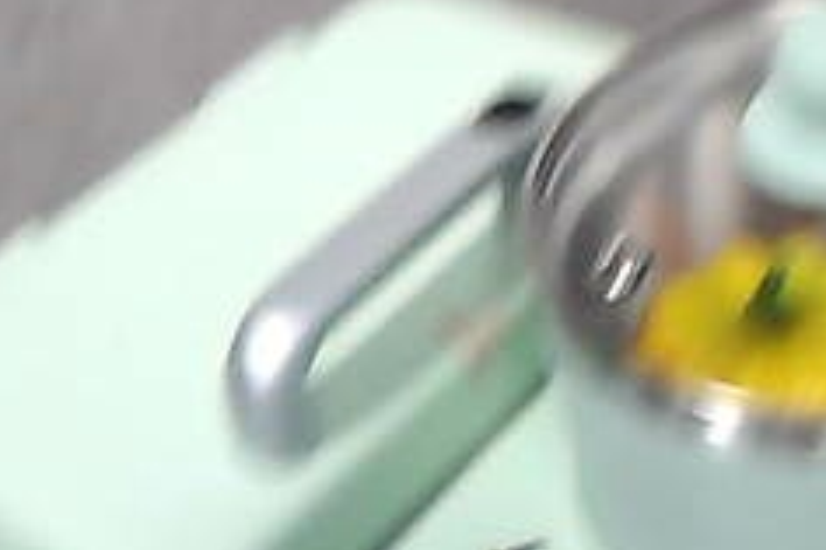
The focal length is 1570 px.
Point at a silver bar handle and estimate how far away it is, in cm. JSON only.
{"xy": [285, 327], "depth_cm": 40.6}
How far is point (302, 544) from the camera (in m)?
0.41
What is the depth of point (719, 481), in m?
0.34
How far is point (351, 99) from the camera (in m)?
0.54
